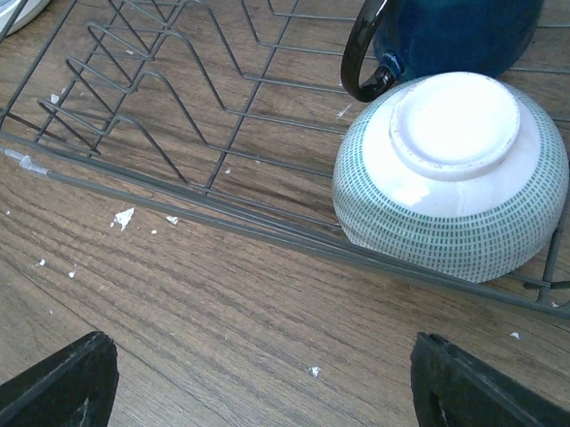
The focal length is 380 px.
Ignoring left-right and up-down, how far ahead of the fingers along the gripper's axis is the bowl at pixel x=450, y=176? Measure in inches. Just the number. 2.9
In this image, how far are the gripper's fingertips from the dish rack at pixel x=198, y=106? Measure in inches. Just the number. 9.8
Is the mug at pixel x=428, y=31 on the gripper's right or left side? right
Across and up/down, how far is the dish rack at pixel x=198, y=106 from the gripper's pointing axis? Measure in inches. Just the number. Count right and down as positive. -2.1, -1.0
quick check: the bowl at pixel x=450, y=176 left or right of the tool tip right
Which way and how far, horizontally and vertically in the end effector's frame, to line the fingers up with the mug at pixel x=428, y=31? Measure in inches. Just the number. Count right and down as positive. 3.2, -3.1
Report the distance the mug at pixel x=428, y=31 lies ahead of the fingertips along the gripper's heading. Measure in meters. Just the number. 0.139
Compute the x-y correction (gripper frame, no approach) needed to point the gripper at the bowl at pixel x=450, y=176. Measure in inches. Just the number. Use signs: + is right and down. 2.9, -0.9
